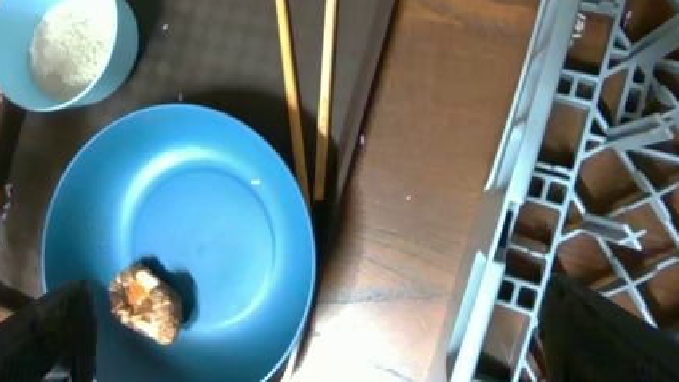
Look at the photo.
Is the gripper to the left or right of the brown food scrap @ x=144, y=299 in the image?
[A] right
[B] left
A
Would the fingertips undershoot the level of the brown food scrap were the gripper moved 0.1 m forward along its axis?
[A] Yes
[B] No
A
